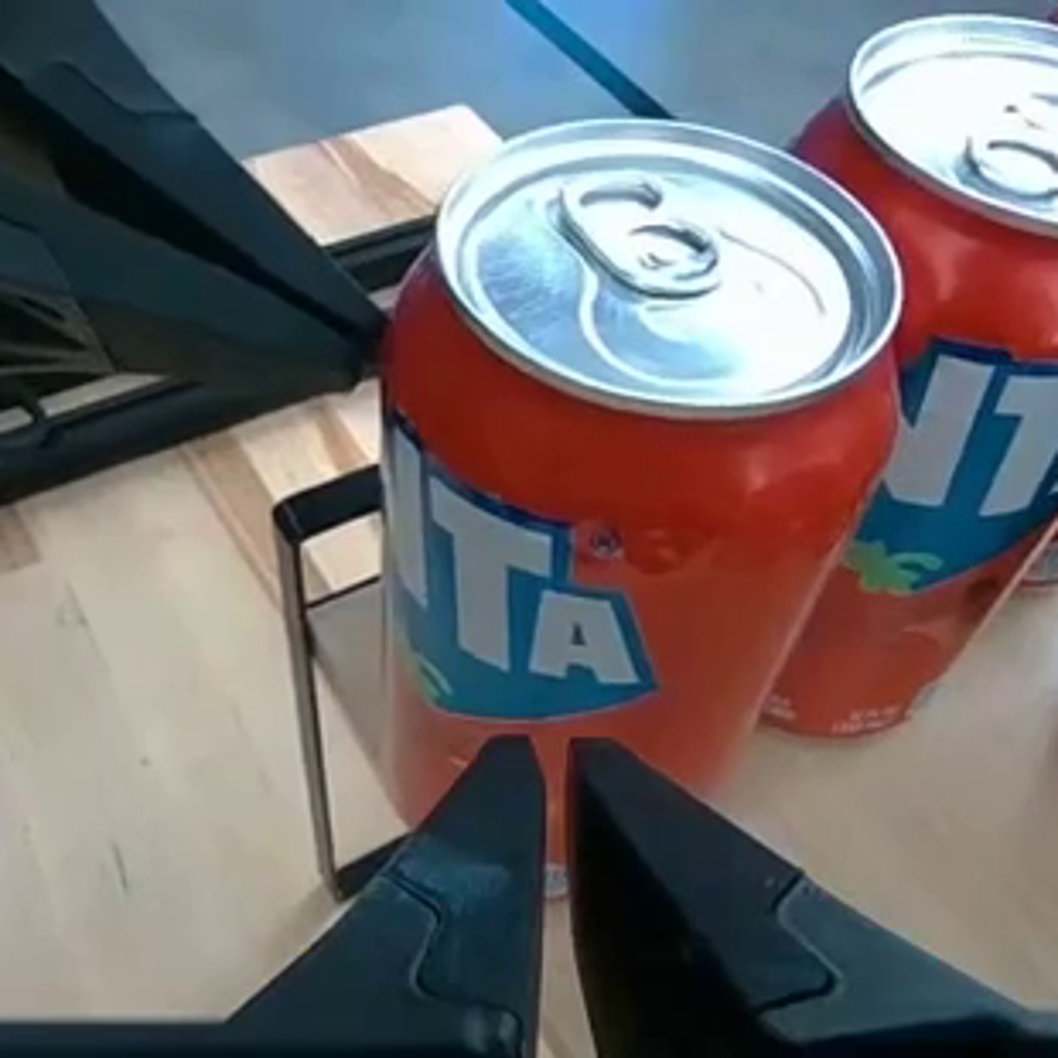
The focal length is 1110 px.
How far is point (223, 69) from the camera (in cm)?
222.0
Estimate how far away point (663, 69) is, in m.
2.326
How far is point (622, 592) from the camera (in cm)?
12.7
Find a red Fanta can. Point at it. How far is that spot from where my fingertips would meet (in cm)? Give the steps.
Where the fingertips would meet: pixel (575, 793), depth ≈ 10.9 cm
Red Fanta can: pixel (636, 346), depth ≈ 11.9 cm
Forward = object depth - fingertip depth = 11.9 - 10.9 = 1.0 cm
Right of the fingertips ≈ 0.8 cm
Down from the fingertips ≈ -4.6 cm
Total distance = √(forward² + right² + down²) = √(1.0² + 0.8² + (-4.6)²) = 4.8 cm
